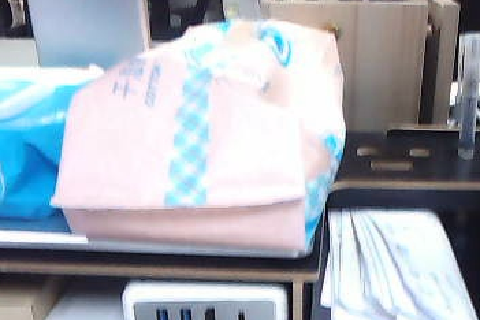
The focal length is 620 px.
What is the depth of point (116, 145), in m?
0.26
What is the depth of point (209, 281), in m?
0.30
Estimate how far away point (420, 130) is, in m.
0.45
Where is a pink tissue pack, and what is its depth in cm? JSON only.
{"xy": [205, 144], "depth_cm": 26.7}
